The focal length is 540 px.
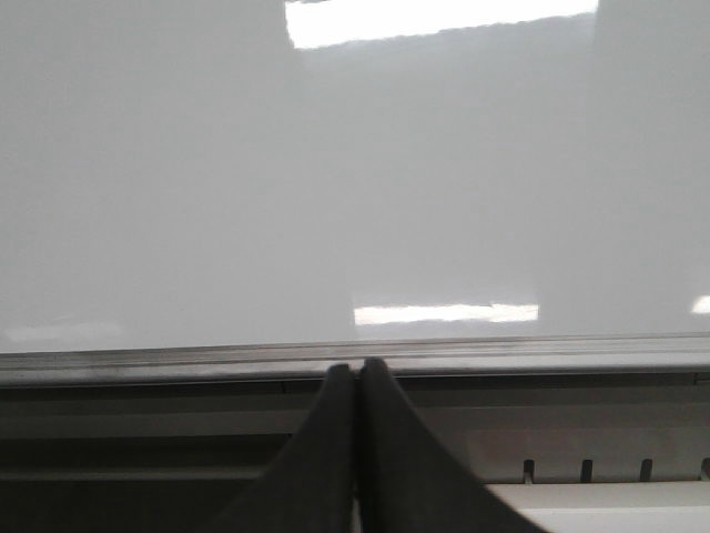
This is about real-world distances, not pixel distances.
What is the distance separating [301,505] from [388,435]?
2.1cm

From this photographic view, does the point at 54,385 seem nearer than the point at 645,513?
Yes

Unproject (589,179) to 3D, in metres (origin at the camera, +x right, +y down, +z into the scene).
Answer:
(0.131, -0.043, 0.311)

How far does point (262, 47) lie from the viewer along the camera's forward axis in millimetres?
339

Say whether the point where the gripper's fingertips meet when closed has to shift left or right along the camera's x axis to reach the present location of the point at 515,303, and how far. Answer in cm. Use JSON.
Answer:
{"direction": "right", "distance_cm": 9.0}

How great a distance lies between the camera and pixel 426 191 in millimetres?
326

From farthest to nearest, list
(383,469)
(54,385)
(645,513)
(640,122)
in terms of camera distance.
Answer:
1. (645,513)
2. (54,385)
3. (640,122)
4. (383,469)

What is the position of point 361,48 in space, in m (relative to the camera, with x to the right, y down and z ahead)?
(0.001, -0.125, 0.329)

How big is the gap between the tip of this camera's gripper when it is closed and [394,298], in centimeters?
20.9

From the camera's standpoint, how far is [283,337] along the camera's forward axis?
33.2 cm

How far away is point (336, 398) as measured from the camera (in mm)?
95

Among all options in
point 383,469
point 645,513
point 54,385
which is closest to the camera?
point 383,469

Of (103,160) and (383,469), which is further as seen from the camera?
(103,160)

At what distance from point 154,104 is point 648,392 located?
35.2 centimetres

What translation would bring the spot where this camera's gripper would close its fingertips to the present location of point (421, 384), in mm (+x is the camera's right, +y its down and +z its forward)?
(36, 46, 208)

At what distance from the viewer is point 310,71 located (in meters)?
0.34

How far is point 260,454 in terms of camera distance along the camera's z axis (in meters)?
0.40

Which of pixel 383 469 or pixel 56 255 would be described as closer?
pixel 383 469

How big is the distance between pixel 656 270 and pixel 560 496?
183 millimetres

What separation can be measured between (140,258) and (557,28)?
11.29 inches

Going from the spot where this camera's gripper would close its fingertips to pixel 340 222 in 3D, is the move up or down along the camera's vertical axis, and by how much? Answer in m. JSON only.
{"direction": "up", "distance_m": 0.052}

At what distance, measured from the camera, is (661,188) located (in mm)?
306

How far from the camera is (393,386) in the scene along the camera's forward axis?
10.0 centimetres

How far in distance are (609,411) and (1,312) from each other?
39.3cm

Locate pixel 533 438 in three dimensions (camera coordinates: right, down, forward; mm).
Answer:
(120, 127, 378)

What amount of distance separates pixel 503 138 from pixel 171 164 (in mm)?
208

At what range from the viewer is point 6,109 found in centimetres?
36.4
